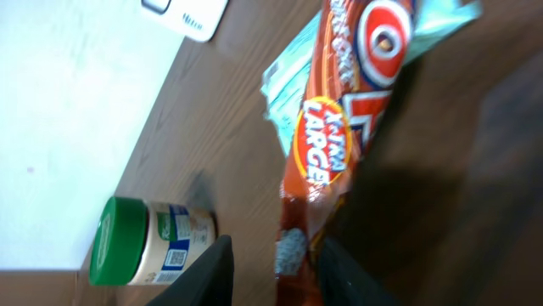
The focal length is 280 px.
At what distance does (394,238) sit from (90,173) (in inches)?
26.85

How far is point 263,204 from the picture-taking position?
0.652 feet

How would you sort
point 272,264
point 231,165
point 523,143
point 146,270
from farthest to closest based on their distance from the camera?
point 231,165, point 146,270, point 272,264, point 523,143

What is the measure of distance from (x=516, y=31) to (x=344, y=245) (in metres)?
0.12

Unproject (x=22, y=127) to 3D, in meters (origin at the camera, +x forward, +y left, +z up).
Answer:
(0.512, 0.471, 0.049)

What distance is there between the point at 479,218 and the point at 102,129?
0.64 meters

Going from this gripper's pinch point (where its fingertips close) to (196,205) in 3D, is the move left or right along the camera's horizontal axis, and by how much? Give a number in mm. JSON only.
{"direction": "left", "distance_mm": 78}

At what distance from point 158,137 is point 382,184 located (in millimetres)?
400

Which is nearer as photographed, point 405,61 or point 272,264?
point 405,61

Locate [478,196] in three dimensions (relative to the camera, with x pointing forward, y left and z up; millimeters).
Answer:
(102, -76, -16)

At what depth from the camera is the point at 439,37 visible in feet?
0.41

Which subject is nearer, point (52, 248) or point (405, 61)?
point (405, 61)

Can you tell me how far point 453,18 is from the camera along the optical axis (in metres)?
0.12

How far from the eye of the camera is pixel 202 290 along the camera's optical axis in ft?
0.21

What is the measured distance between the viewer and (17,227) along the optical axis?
2.104 feet

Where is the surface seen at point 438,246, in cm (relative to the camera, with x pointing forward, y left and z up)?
(10.8, -6.5, -3.7)

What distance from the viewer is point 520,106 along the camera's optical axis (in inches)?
3.89

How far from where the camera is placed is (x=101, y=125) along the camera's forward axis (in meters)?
0.56

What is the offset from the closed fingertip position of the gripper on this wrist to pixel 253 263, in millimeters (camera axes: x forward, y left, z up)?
(96, 13, -43)

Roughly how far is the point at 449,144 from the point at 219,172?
0.19 m

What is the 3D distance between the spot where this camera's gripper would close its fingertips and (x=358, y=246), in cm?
5.9

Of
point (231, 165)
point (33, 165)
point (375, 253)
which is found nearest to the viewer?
point (375, 253)

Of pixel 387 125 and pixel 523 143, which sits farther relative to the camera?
pixel 387 125

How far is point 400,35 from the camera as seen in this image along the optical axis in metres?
0.10

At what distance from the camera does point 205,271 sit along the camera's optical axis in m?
0.07

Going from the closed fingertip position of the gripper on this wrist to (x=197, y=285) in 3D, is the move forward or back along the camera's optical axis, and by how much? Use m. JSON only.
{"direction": "back", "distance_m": 0.032}

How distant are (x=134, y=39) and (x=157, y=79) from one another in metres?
0.08
